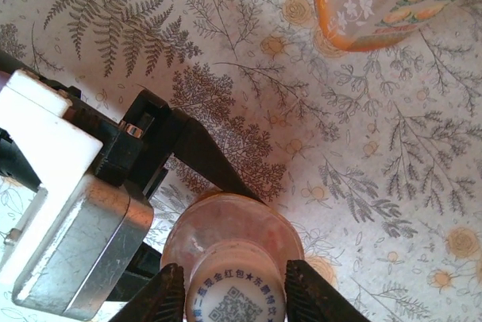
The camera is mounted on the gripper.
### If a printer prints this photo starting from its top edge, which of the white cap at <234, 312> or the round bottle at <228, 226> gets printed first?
The round bottle

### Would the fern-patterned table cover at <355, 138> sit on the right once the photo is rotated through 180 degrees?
No

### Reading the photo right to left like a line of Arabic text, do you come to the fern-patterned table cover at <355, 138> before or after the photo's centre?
Before

